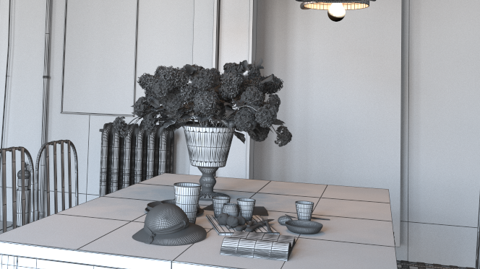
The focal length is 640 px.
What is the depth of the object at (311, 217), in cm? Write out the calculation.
Endpoints: (285, 217), (330, 219)
Real size: about 17.4 cm
Size in the image = sqrt((330 - 285)^2 + (219 - 217)^2) = 45 px
Distance = focal length * real size / size in the image = 640 * 17.4 / 45 = 247.5 cm
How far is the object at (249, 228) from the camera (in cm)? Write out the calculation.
Endpoints: (211, 225), (276, 230)
Real size: about 23.7 cm
Size in the image = sqrt((276 - 211)^2 + (230 - 225)^2) = 65 px
Distance = focal length * real size / size in the image = 640 * 23.7 / 65 = 233.4 cm
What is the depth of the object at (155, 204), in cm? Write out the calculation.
Endpoints: (145, 207), (204, 210)
Real size: about 23.4 cm
Size in the image = sqrt((204 - 145)^2 + (210 - 207)^2) = 59 px
Distance = focal length * real size / size in the image = 640 * 23.4 / 59 = 253.8 cm
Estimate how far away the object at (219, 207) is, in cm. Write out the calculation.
Endpoints: (217, 196), (217, 216)
Real size: about 7.8 cm
Size in the image = 216 - 196 = 20 px
Distance = focal length * real size / size in the image = 640 * 7.8 / 20 = 249.6 cm
